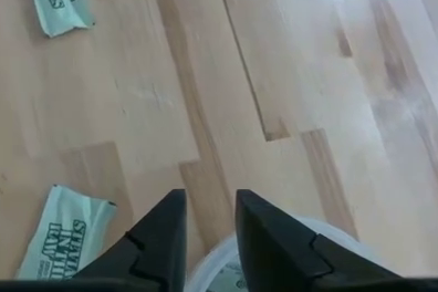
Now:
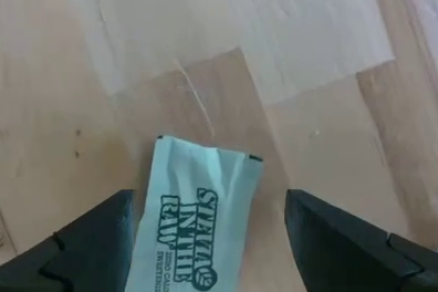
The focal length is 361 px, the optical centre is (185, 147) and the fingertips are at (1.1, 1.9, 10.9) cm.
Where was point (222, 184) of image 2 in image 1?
[90, 218]
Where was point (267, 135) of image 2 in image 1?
[122, 192]
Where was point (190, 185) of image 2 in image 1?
[70, 218]
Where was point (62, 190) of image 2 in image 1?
out of view
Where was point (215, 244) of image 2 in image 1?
[80, 259]
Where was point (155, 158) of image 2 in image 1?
[49, 199]
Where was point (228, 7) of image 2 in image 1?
[111, 119]
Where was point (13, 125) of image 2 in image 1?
out of view
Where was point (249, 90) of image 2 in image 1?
[116, 165]
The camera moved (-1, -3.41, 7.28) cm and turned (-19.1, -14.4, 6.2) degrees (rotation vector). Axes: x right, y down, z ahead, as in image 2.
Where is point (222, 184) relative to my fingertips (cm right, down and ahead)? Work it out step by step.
Same point in image 1: (90, 218)
Lens distortion: small
Without the rotation = (90, 218) rotated by (19.1, 14.4, -6.2) degrees = (185, 100)
Disparity in y = 100 - 184 = -84 px
Pixels from centre = 100 - 147 = -47 px
Depth = (focal length * move down - pixels from centre * move ahead) / disparity = (361 * (-3.41) - (-47) * 7.28) / (-84) = (-1231.01 - (-342.16)) / (-84) = -888.85 / (-84) = 10.6 cm
Right of the camera = (x - centre x) * depth / focal length = (222 - 185) * 10.6 / 361 = 1.1 cm
Down from the camera = (y - centre y) * depth / focal length = (184 - 147) * 10.6 / 361 = 1.1 cm
Offset = (right, down, depth) - fingertips = (1.1, 1.1, 10.6) - (1.1, 1.9, 10.9) = (0.0, -0.8, -0.3) cm
Between the fingers? yes
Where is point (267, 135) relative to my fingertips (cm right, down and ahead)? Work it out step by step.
Same point in image 1: (122, 192)
Lens distortion: small
Without the rotation = (122, 192) rotated by (19.1, 14.4, -6.2) degrees = (212, 72)
Disparity in y = 72 - 135 = -63 px
Pixels from centre = 72 - 147 = -75 px
Depth = (focal length * move down - pixels from centre * move ahead) / disparity = (361 * (-3.41) - (-75) * 7.28) / (-63) = (-1231.01 - (-546)) / (-63) = -685.01 / (-63) = 10.9 cm
Right of the camera = (x - centre x) * depth / focal length = (267 - 185) * 10.9 / 361 = 2.5 cm
Down from the camera = (y - centre y) * depth / focal length = (135 - 147) * 10.9 / 361 = -0.4 cm
Offset = (right, down, depth) - fingertips = (2.5, -0.4, 10.9) - (1.1, 1.9, 10.9) = (1.4, -2.3, 0.0) cm
Between the fingers? no
